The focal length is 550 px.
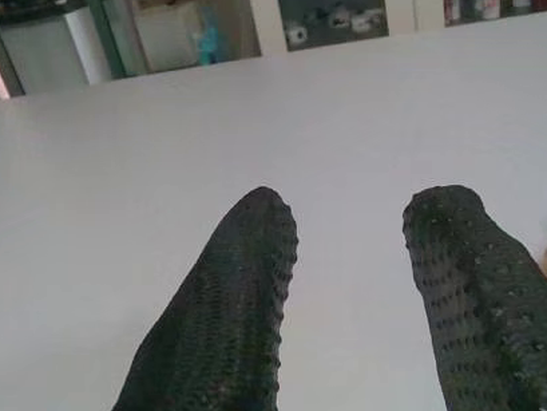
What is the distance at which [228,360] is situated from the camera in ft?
0.204

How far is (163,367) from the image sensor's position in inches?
2.50

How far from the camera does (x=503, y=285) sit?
2.63 inches

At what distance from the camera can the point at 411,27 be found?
1.108 metres

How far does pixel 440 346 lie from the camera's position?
0.084 meters

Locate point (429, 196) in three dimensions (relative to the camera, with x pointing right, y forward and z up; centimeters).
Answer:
(2.8, 9.5, 0.2)

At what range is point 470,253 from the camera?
73 mm

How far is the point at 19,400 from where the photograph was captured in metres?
0.265

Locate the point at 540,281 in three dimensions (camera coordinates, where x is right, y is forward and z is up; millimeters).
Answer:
(34, 68, -10)

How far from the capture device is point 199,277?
0.074 m

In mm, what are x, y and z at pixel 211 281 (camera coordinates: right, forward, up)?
(-8, 72, -10)

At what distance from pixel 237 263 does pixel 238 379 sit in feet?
0.059

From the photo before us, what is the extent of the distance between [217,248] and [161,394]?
0.024 m

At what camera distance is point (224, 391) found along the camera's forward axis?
60 mm
